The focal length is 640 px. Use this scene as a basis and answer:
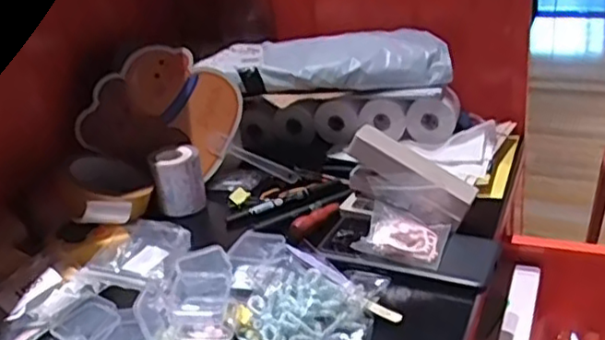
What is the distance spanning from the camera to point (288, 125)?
0.799 m

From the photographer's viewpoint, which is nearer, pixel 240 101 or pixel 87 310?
pixel 87 310

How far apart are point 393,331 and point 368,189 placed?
17.2 cm

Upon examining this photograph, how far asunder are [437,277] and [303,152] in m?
0.304

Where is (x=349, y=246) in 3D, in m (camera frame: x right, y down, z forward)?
(0.042, 0.069, 0.582)

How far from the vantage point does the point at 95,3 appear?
2.600 ft

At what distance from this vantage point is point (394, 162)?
1.993ft

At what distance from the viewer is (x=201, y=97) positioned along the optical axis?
28.21 inches

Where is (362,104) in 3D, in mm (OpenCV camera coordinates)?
(71, -76, 749)

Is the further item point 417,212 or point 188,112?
point 188,112

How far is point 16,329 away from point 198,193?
230 mm

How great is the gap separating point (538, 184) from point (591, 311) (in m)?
1.198

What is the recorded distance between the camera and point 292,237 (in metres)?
0.622

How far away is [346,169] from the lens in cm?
70.9

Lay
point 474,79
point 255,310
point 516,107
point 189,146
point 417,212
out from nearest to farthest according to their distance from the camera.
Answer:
point 255,310 < point 417,212 < point 189,146 < point 516,107 < point 474,79

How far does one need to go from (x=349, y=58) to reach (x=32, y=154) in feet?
1.183

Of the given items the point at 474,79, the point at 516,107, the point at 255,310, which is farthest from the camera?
the point at 474,79

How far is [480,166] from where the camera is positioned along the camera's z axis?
679 millimetres

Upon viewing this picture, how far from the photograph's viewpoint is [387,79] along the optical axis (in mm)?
718

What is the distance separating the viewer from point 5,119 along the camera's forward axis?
0.685 metres

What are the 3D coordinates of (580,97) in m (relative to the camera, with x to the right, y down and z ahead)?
(0.992, -0.260, 2.267)

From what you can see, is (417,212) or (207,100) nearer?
(417,212)

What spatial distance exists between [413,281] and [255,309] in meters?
0.141
